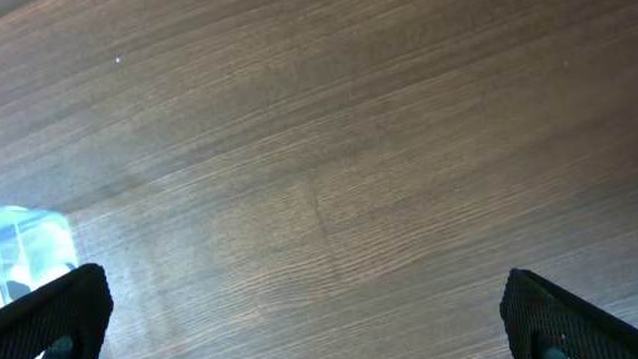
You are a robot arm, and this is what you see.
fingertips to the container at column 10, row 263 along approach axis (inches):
8.7
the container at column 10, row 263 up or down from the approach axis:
down
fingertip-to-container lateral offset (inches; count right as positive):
-11.0
